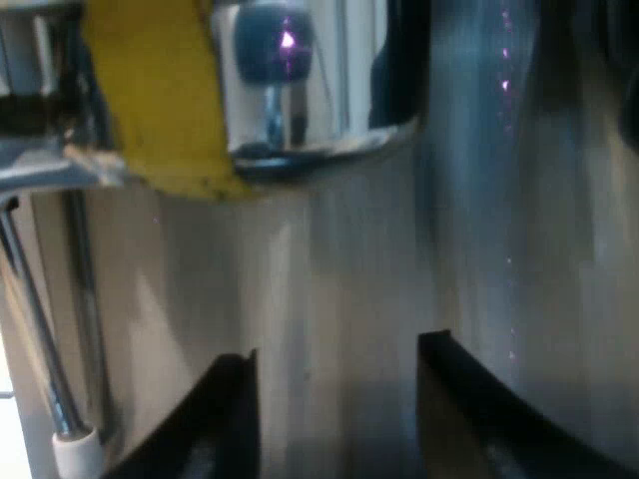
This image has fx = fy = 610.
Depth to the spot at (277, 60), please.
A) 76 millimeters B) 133 millimeters
Answer: A
Depth to the spot at (90, 256), please.
A) 168 millimeters B) 77 millimeters C) 363 millimeters
Answer: A
Depth to the spot at (77, 99), please.
A) 82 millimeters B) 130 millimeters
Answer: A
Depth to the spot at (528, 341), please.
A) 164 millimeters B) 244 millimeters
Answer: A
Depth to the spot at (585, 280), please.
A) 159 millimeters B) 84 millimeters
Answer: A
Depth to the spot at (168, 291), please.
A) 114 millimeters B) 169 millimeters
Answer: B
